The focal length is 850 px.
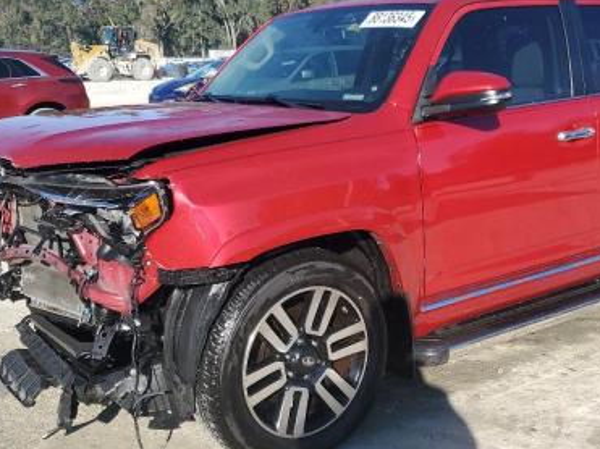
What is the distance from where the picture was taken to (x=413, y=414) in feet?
13.3

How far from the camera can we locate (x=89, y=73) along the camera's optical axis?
49803 mm

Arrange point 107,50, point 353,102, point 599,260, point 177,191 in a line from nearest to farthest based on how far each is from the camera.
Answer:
point 177,191 → point 353,102 → point 599,260 → point 107,50

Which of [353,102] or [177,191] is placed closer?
[177,191]

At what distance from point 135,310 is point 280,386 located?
26.6 inches

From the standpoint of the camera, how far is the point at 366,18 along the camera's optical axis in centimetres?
433

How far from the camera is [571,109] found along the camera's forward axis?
14.1 ft

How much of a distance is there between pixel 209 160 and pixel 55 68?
39.8ft

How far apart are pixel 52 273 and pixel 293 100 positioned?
4.56ft

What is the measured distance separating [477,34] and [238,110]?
1.24m

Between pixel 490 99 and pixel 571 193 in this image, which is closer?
pixel 490 99

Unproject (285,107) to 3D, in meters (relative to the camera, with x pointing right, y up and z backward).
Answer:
(-0.07, 0.56, -4.09)

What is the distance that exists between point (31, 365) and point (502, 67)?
2638mm

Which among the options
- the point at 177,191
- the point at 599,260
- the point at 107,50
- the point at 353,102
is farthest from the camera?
the point at 107,50

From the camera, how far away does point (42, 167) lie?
11.2 feet

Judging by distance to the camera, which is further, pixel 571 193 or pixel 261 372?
pixel 571 193

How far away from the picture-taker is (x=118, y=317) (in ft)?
11.4

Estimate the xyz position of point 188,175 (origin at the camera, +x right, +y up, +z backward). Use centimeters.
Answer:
(-41, 18, -314)

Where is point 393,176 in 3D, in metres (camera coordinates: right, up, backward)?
(0.40, 0.20, -3.57)

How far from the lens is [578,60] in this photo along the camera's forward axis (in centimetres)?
443

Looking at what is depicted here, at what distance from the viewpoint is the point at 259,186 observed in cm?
322

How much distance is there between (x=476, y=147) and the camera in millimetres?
3855

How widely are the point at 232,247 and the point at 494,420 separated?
161 cm
